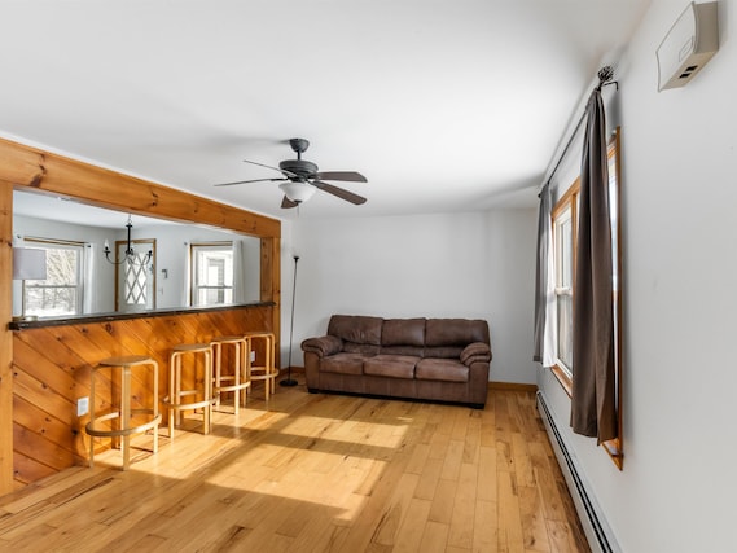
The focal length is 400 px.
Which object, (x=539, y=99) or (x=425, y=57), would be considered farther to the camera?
(x=539, y=99)

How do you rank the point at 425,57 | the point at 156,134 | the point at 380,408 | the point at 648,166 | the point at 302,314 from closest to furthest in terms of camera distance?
the point at 648,166, the point at 425,57, the point at 156,134, the point at 380,408, the point at 302,314

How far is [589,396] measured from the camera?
1796 millimetres

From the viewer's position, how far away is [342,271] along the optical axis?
587 centimetres

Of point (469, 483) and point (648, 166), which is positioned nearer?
point (648, 166)

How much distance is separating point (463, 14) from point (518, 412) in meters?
3.87

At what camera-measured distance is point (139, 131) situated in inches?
100.0

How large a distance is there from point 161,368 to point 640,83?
4179 mm

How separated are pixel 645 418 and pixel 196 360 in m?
4.11

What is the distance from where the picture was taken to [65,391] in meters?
3.03

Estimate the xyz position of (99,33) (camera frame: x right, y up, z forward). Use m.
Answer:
(-1.03, 0.93, 1.56)

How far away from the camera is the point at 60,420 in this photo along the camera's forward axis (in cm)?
299

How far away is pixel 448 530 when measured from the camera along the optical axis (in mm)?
2195

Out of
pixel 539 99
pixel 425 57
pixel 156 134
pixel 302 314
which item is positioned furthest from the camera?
pixel 302 314

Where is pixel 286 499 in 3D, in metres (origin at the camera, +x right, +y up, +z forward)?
(-0.51, -1.41, 2.53)

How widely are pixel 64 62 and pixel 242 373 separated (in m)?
3.61

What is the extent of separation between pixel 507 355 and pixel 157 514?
4.08m

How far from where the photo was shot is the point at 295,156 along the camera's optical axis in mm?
3009

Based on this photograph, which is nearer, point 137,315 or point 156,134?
point 156,134

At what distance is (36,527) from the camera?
2.26 meters

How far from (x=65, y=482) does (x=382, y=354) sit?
3.31m

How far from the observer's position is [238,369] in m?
4.38

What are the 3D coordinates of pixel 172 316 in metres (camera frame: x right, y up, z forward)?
(-1.93, -0.40, 4.01)
